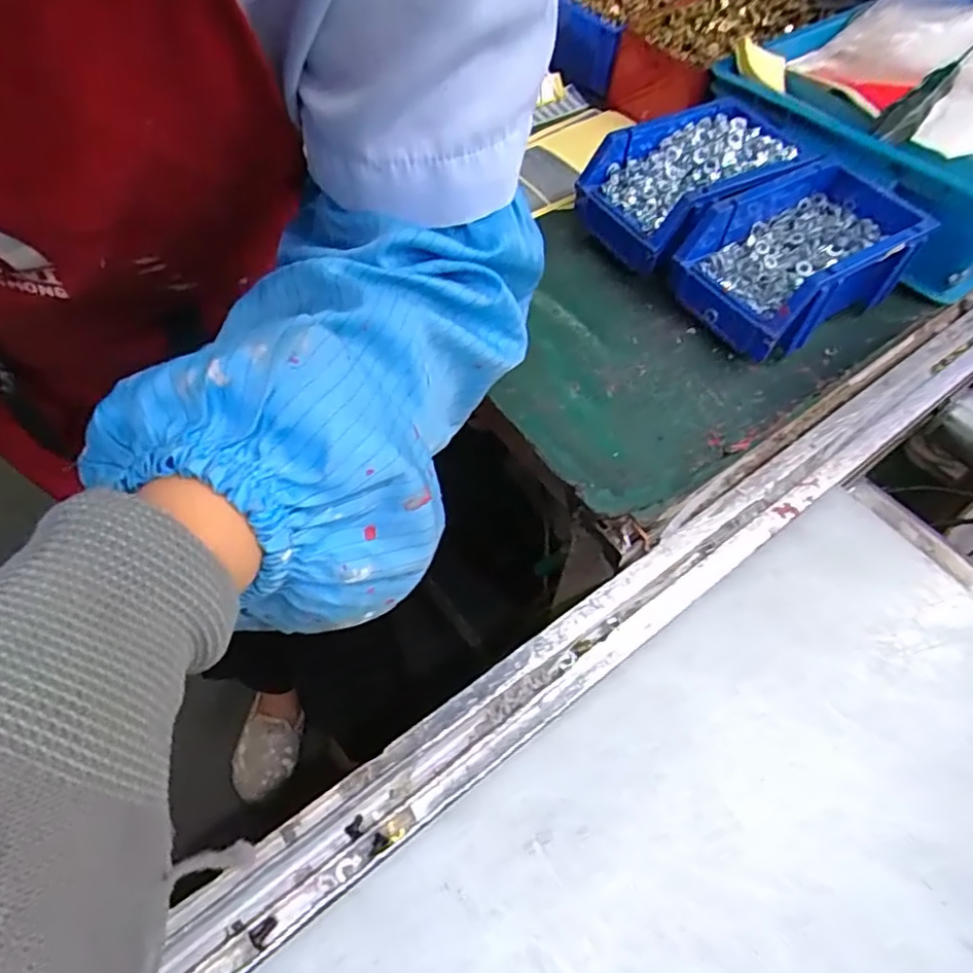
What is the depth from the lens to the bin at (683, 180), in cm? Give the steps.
Opposite edges: (591, 235), (756, 112)
Physical span parallel to the image plane: about 16.6 cm
Span in the image = sqrt((756 - 591)^2 + (235 - 112)^2) = 206 px
Focal length: about 640 px
Depth = focal length * physical span / span in the image = 640 * 16.6 / 206 = 51.6 cm
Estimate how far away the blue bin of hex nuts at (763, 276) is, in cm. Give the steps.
Opposite edges: (694, 318), (902, 199)
Physical span parallel to the image plane: about 17.7 cm
Span in the image = sqrt((902 - 694)^2 + (318 - 199)^2) = 240 px
Depth = focal length * physical span / span in the image = 640 * 17.7 / 240 = 47.2 cm
